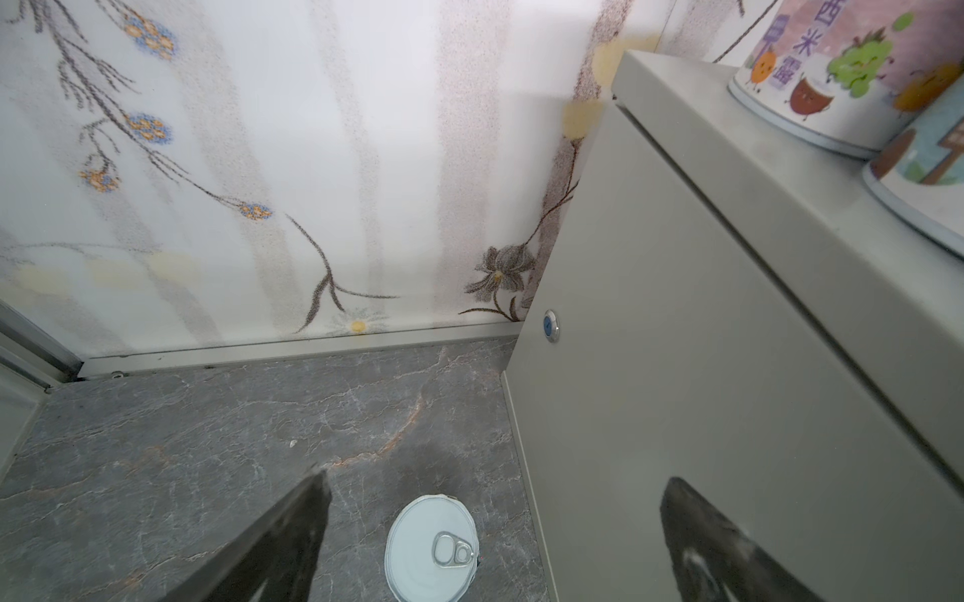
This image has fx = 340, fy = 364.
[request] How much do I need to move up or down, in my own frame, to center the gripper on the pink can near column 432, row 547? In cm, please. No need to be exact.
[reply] down by 20
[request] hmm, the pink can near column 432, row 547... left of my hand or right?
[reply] left
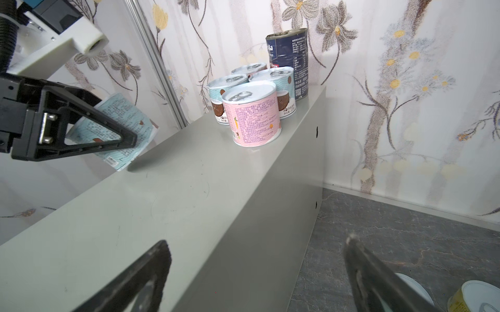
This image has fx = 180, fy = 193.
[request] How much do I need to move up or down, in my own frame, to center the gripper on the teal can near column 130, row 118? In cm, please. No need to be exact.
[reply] up by 2
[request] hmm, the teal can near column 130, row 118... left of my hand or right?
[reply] left
